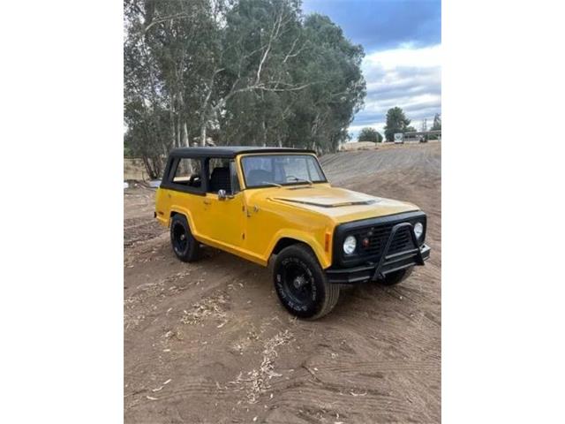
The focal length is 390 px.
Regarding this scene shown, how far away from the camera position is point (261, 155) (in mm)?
3561

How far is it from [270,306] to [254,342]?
0.50 meters

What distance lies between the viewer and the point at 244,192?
3.30 meters

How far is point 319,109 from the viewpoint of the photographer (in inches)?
639

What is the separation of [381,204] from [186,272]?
6.69ft

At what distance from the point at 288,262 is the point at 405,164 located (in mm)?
6993

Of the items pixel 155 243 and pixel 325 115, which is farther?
pixel 325 115

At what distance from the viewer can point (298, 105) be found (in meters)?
15.2

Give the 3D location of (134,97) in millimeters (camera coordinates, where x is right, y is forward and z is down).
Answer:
(-1444, 3807, -1116)

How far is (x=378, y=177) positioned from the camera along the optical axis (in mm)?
12133

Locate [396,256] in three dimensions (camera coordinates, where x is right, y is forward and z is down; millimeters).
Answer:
(827, 2818, 322)

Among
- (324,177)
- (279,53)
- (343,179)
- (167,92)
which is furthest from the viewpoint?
(279,53)

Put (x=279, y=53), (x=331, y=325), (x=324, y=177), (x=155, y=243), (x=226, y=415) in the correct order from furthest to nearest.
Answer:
1. (x=279, y=53)
2. (x=155, y=243)
3. (x=324, y=177)
4. (x=331, y=325)
5. (x=226, y=415)

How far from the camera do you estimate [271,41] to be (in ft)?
47.8

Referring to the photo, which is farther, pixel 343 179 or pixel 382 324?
pixel 343 179

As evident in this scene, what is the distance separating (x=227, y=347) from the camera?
101 inches

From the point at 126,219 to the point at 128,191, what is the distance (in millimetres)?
1674

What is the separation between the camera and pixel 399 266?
2846mm

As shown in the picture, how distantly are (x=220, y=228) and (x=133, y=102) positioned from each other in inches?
60.9

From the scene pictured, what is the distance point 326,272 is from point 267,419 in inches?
38.7

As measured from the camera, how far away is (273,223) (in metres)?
3.01

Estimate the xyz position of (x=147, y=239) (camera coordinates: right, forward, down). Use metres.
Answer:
(-1.75, 5.08, 0.36)

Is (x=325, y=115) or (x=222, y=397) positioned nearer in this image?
(x=222, y=397)
